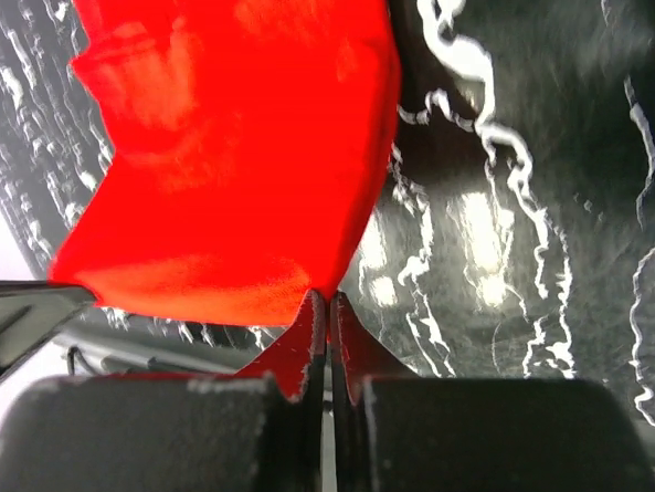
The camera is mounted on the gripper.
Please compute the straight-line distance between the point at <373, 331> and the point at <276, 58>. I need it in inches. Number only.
6.6
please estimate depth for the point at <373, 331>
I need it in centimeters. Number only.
27.0
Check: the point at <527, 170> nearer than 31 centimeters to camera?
yes
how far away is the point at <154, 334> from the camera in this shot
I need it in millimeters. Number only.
477
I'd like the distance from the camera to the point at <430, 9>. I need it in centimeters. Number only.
17.9
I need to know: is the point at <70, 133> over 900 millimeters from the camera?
no
